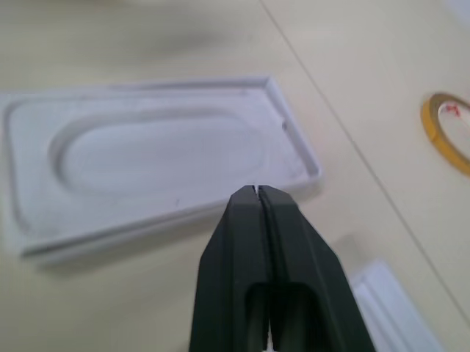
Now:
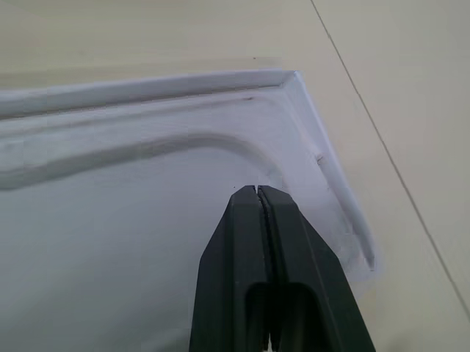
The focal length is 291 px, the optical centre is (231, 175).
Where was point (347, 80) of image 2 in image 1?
[318, 95]
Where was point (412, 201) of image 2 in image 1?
[367, 168]
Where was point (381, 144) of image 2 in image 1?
[343, 133]
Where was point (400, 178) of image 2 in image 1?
[358, 154]
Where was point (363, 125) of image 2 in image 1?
[329, 121]
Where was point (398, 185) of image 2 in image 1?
[356, 157]
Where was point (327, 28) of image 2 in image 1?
[304, 66]
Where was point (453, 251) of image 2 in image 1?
[401, 201]
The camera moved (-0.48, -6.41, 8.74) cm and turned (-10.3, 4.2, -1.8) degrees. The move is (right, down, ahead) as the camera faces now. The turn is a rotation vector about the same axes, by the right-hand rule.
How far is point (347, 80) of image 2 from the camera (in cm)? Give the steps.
Match in image 1: (318, 95)
Lens distortion: small
Corrected for the turn = (318, 95) rotated by (10.3, -4.2, 1.8) degrees = (304, 40)
Disparity in x = 304 - 347 = -43 px
Pixels from centre = 304 - 231 = 73 px
Depth = (focal length × move right - pixels from centre × move ahead) / disparity = (291 × (-0.48) - 73 × 8.74) / (-43) = (-139.68 - 638.02) / (-43) = -777.7 / (-43) = 18.1 cm
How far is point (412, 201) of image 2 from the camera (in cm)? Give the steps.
Match in image 1: (367, 168)
Lens distortion: small
Corrected for the turn = (367, 168) rotated by (10.3, -4.2, 1.8) degrees = (345, 120)
Disparity in y = 120 - 201 = -81 px
Pixels from centre = 120 - 175 = -55 px
Depth = (focal length × move down - pixels from centre × move ahead) / disparity = (291 × (-6.41) - (-55) × 8.74) / (-81) = (-1865.31 - (-480.7)) / (-81) = -1384.61 / (-81) = 17.1 cm
